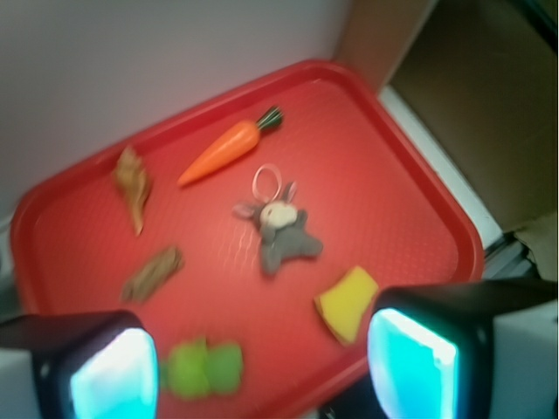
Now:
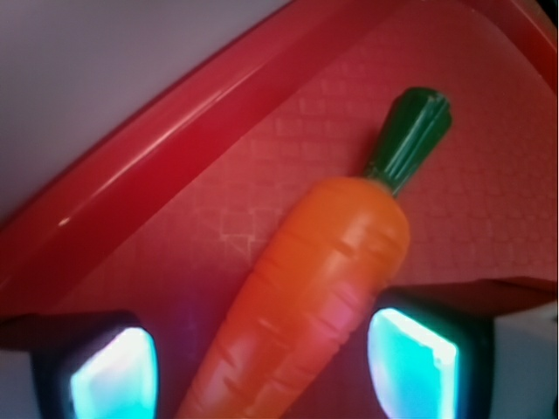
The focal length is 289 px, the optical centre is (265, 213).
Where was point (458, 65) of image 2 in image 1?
[318, 101]
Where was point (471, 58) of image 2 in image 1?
[326, 100]
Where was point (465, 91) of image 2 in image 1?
[316, 110]
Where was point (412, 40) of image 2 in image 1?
[303, 91]
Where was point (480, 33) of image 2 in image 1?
[336, 92]
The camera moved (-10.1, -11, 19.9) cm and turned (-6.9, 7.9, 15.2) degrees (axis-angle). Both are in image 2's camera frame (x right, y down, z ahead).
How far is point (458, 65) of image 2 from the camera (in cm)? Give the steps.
In image 1: (318, 101)
Lens distortion: too large to triangulate
Depth ~ 10.8 cm
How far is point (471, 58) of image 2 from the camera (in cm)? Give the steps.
In image 1: (326, 100)
Lens distortion: too large to triangulate
Depth ~ 11.0 cm
